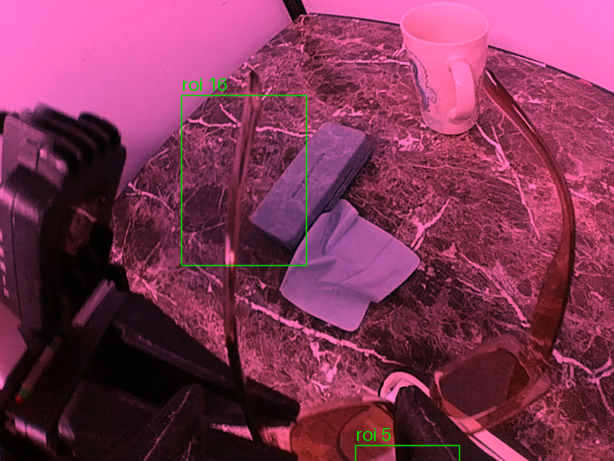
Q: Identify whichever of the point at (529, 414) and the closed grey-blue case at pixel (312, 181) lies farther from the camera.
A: The closed grey-blue case at pixel (312, 181).
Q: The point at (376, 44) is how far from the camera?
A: 0.518 m.
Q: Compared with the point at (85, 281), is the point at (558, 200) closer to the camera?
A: No.
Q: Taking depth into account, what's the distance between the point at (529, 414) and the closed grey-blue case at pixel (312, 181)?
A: 0.322 m.
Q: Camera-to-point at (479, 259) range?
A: 0.309 m.
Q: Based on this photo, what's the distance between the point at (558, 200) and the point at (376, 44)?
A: 0.387 m.
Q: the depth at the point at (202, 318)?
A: 0.382 m.
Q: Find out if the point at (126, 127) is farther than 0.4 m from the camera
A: Yes.
